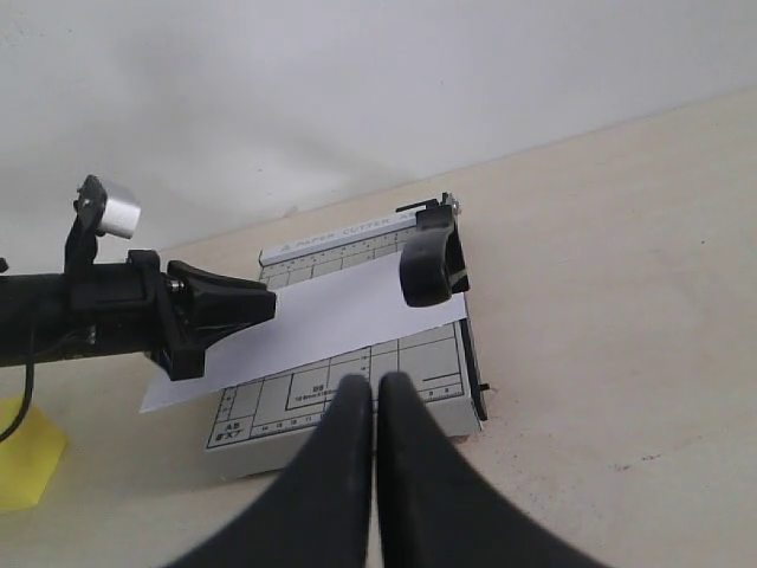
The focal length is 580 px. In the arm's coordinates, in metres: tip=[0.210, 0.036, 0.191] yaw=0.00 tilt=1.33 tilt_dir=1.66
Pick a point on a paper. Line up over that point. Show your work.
Paper: pixel (340, 312)
Spot straight below the gripper: below the image
Error right in the image ≈ -0.088 m
Error up in the image ≈ 0.261 m
Image right, in the arm's axes = (cos(yaw), sin(yaw)) = (cos(0.00), sin(0.00)) = (1.000, 0.000)
Image up, in the arm's axes = (-sin(yaw), cos(yaw)) = (0.000, 1.000)
Move = error right · image right + error up · image up = -0.088 · (1.000, 0.000) + 0.261 · (0.000, 1.000) = (-0.088, 0.261) m
Target = tip + move = (0.210, 0.036) + (-0.088, 0.261) = (0.122, 0.297) m
Distance to move = √((-0.088)² + 0.261²) = 0.275 m
Lined up before the move (within 0.02 m)? 0.275 ≥ 0.02, so no
